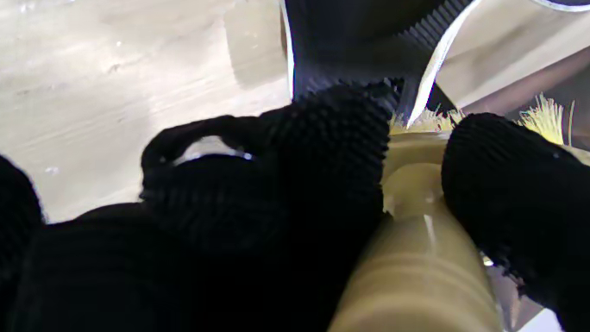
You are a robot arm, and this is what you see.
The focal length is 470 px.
[INFO] the point at (x=266, y=88) camera range: 28 cm.
[INFO] far object the point at (x=352, y=67) vs the brush near (x=416, y=307): The point at (x=352, y=67).
[INFO] the point at (x=209, y=200) z distance from camera: 6 cm.
[INFO] camera distance difference the point at (x=241, y=14) vs the point at (x=303, y=25): 3 cm.
[INFO] d_depth(the point at (x=459, y=99), the point at (x=103, y=143)): 33 cm.
